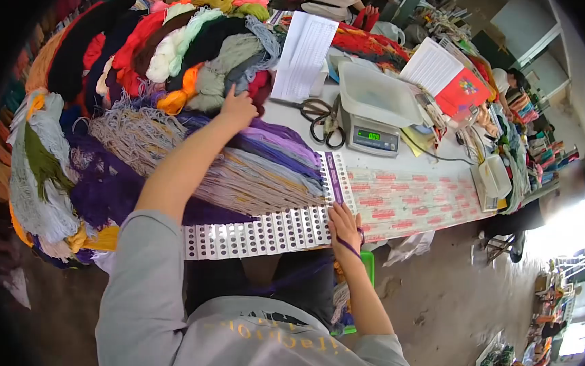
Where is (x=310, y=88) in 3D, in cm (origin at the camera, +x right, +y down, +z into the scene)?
(5.3, -29.9, 61.1)

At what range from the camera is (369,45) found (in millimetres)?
864

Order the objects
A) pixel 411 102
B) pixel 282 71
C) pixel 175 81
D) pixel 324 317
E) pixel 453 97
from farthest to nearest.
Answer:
pixel 453 97 > pixel 411 102 > pixel 282 71 > pixel 324 317 > pixel 175 81

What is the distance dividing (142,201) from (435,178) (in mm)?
862

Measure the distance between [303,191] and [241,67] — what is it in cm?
35.6

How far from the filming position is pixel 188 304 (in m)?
0.469

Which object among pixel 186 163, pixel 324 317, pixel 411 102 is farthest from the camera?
pixel 411 102

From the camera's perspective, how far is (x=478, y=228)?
5.283 ft

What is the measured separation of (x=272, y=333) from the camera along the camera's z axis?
261 mm

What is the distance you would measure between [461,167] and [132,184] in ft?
3.973

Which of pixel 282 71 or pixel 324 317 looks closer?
pixel 324 317

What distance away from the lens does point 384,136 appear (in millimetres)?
603

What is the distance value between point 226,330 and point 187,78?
0.513m

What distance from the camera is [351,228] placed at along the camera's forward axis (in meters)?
0.461

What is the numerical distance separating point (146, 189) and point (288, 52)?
0.485m

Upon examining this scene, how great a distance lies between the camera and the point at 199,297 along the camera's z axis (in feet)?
1.508

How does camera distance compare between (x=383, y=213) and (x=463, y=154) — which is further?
(x=463, y=154)

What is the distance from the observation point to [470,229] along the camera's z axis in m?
1.573

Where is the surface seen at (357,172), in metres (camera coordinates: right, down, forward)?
(0.186, -0.031, 0.579)

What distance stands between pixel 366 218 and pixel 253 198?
0.991ft

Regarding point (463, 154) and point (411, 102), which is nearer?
point (411, 102)

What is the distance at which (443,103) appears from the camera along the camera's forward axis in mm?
749

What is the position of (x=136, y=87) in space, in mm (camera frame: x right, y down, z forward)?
(-392, -246, 369)
